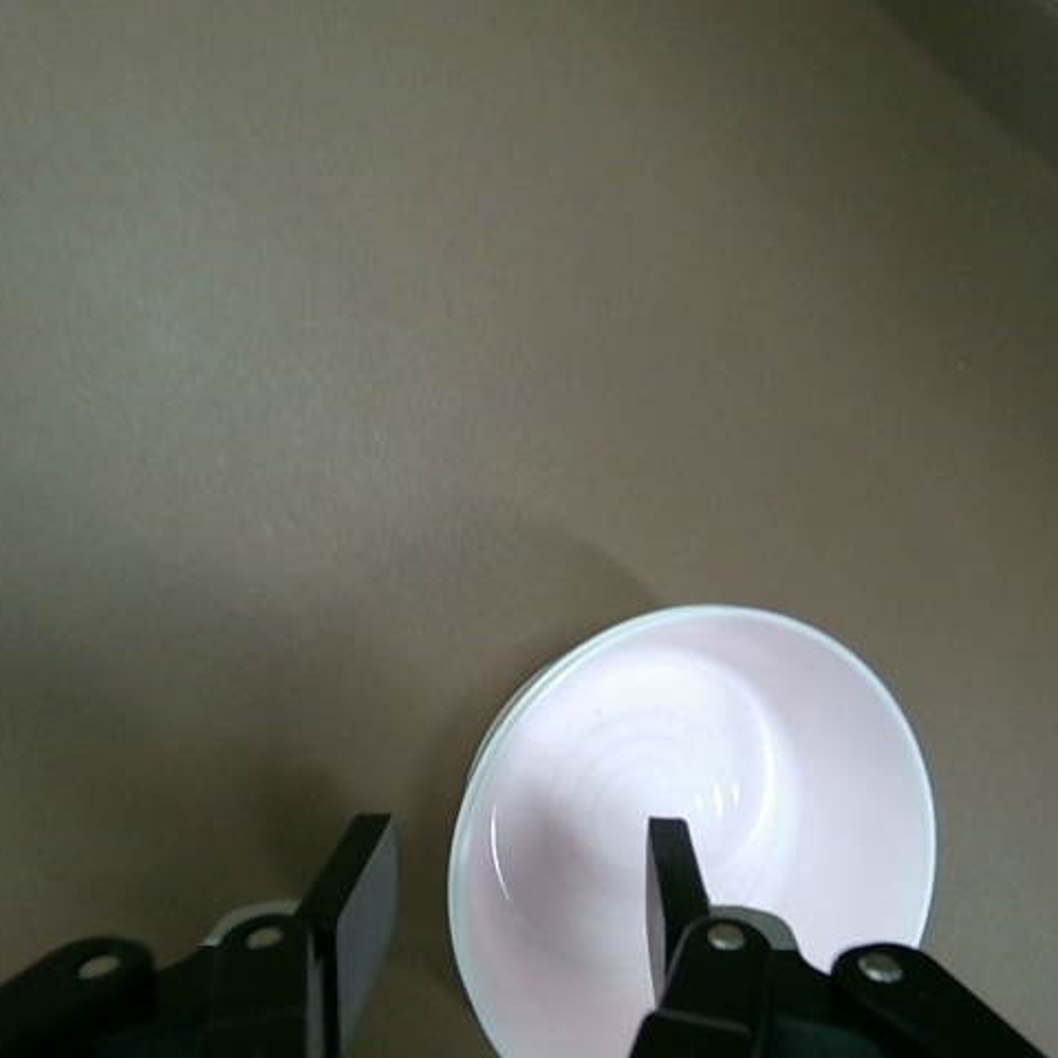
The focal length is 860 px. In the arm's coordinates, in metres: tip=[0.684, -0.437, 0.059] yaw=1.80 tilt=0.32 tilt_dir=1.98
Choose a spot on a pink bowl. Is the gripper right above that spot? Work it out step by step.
Pink bowl: pixel (743, 772)
Where the gripper would land: (479, 800)
Gap right in the image ≈ 0.079 m
Gap up in the image ≈ -0.006 m (measured in the arm's xy plane; from this camera angle, the point appears above the landing spot)
Image right, in the arm's axes = (cos(yaw), sin(yaw)) = (cos(1.80), sin(1.80)) = (-0.227, 0.974)
Image up, in the arm's axes = (-sin(yaw), cos(yaw)) = (-0.974, -0.227)
Move = gap right · image right + gap up · image up = 0.079 · (-0.227, 0.974) + (-0.006) · (-0.974, -0.227) = (-0.012, 0.078) m
New position = tip + move = (0.684, -0.437) + (-0.012, 0.078) = (0.672, -0.359) m
Distance to move = √((-0.012)² + 0.078²) = 0.079 m
Lined up (within 0.02 m)? 0.079 ≥ 0.02, so no
